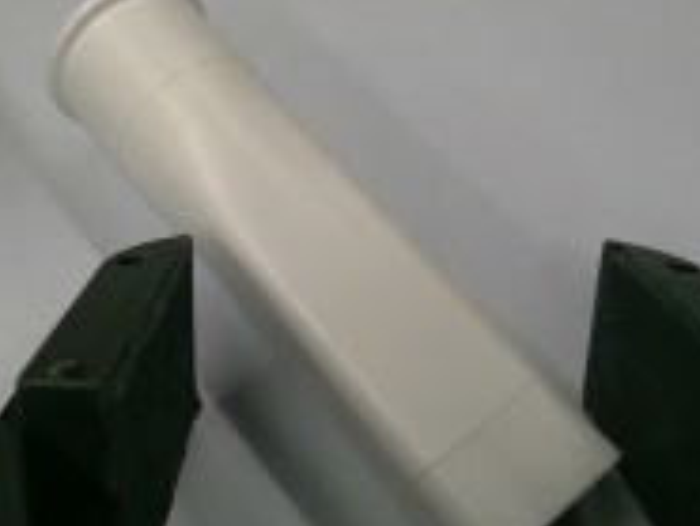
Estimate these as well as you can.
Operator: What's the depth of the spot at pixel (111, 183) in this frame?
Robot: 12.8 centimeters.
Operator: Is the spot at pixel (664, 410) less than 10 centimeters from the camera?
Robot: Yep.
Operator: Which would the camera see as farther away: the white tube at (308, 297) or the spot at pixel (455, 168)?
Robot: The spot at pixel (455, 168).
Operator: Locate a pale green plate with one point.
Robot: No pale green plate in view.
